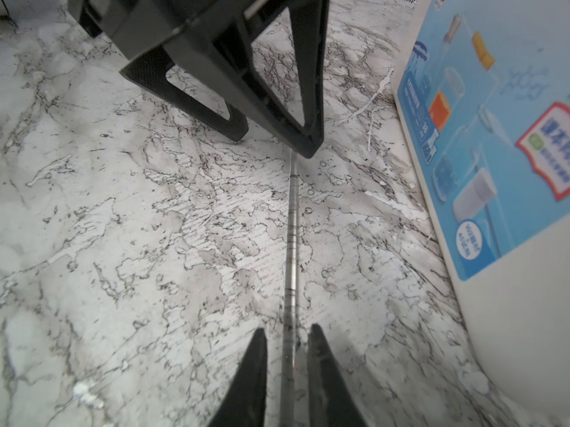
[INFO] depth to the spot at <511, 163>: 4 in
[INFO] spatial distance the spot at <511, 163> to the spot at <95, 214>: 9 in
[INFO] camera proximity the spot at <2, 265> vs the spot at <533, 51>: The spot at <533, 51>
[INFO] point-to-point distance the spot at <153, 288>–the spot at <308, 41>: 5 in
[INFO] more distant of the spot at <308, 41> / the spot at <95, 214>: The spot at <95, 214>
[INFO] the spot at <2, 265>–the spot at <533, 51> distance: 10 in
[INFO] the spot at <153, 288> distance from viewpoint: 5 in
